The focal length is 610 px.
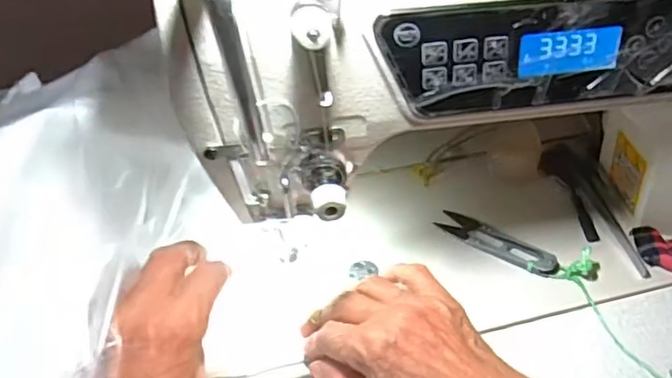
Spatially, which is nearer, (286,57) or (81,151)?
(286,57)

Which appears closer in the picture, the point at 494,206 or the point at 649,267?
the point at 649,267

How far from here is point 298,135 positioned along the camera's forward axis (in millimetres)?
328

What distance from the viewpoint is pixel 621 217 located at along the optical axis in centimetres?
44.1

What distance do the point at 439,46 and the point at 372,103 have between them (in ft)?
0.153

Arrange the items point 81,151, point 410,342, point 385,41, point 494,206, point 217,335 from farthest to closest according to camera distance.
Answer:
point 494,206 > point 217,335 > point 81,151 > point 410,342 > point 385,41

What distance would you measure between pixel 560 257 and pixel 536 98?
164 millimetres

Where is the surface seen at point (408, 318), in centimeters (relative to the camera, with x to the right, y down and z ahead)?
(4.1, 7.2, 33.9)

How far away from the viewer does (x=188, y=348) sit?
0.321 m

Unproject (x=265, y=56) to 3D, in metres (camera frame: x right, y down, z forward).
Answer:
(-0.031, -0.062, 0.302)

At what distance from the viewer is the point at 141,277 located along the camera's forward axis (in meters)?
0.350

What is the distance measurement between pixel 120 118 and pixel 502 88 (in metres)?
0.220

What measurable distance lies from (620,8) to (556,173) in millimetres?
217

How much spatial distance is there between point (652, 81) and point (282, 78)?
7.83 inches

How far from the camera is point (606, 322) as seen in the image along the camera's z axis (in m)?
0.377

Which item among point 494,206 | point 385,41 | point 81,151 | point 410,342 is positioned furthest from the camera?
point 494,206

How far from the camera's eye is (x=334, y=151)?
341mm

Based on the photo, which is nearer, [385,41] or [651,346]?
[385,41]

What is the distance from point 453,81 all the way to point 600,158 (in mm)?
221

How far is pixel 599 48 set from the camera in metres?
0.305

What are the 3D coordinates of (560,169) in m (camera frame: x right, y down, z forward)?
(0.187, -0.017, 0.484)

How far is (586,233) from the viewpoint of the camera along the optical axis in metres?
0.428

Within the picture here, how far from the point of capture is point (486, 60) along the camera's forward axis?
30.2 centimetres
